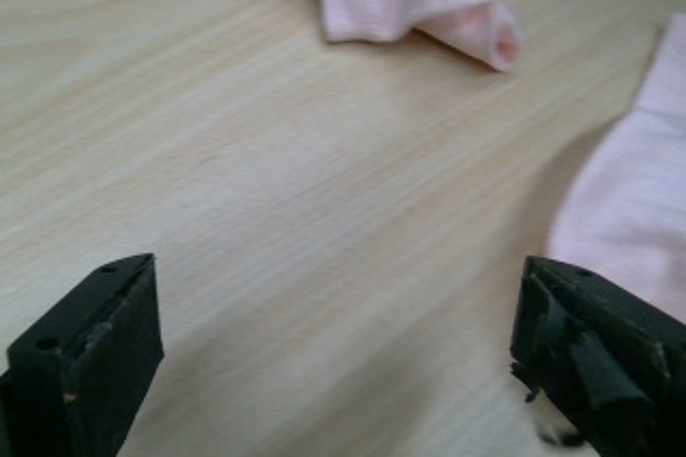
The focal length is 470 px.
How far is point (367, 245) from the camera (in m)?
0.134
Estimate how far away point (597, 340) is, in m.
0.073
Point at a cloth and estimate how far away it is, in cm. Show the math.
Location: (474, 24)
Edges: (326, 35), (517, 35)
Size in the image = 517 - 326 = 191 px
Actual size ~ 6.5 cm
Depth = focal length * actual size / size in the image = 470 * 6.5 / 191 = 16.0 cm
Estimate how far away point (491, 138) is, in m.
0.155
